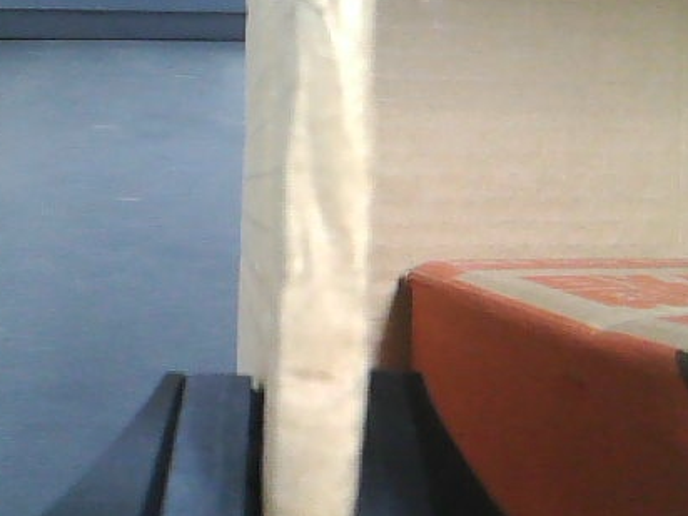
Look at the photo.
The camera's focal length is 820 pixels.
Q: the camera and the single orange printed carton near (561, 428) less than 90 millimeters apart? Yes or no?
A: no
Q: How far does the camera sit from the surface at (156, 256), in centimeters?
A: 64.7 centimeters
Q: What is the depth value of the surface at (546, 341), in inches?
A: 5.6 inches
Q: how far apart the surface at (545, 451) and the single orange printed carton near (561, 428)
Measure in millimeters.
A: 10 millimeters
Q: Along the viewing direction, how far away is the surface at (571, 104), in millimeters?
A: 258 millimeters
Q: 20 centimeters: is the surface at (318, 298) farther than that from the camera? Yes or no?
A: no
